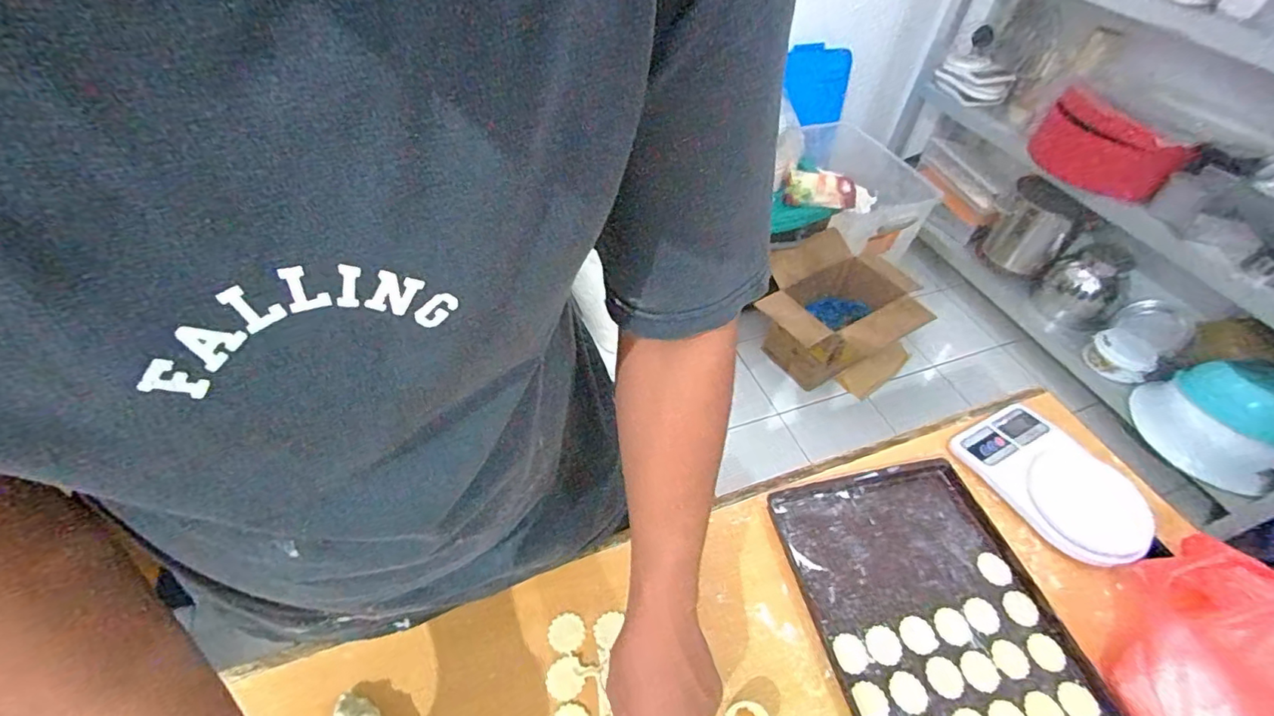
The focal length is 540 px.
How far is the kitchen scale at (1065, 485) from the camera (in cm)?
65.4
